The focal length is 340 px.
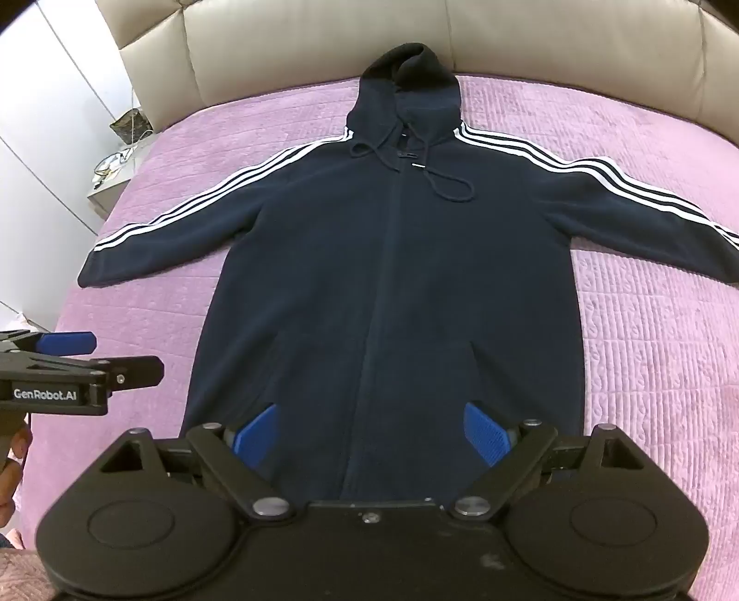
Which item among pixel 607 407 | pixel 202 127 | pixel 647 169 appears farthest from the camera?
pixel 202 127

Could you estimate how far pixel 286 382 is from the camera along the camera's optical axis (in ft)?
1.235

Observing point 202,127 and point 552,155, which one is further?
point 202,127

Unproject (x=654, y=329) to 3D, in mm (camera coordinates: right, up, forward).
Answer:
(359, -14, 330)

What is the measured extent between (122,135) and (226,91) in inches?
33.52

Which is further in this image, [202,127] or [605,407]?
[202,127]

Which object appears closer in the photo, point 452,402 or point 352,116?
point 452,402

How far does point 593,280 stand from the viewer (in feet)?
1.231

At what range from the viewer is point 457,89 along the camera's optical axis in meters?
0.569

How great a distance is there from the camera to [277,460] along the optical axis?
339 mm

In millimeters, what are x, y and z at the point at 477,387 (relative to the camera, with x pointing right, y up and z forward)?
(107, -71, 339)

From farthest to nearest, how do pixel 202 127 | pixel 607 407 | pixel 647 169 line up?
pixel 202 127, pixel 647 169, pixel 607 407

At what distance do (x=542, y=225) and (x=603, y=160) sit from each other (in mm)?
200

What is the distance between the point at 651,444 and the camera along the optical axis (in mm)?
278

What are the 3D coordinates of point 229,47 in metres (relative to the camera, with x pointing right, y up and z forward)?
(-0.356, 0.666, 0.589)

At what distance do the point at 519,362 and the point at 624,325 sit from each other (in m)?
0.160

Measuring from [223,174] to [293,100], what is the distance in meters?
0.267

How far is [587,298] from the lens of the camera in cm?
36.8

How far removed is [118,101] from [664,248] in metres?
1.983

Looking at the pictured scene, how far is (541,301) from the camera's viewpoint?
36.6 centimetres

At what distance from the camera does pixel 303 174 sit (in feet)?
1.739

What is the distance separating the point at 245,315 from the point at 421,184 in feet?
1.018

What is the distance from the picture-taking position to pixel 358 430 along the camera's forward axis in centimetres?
34.1
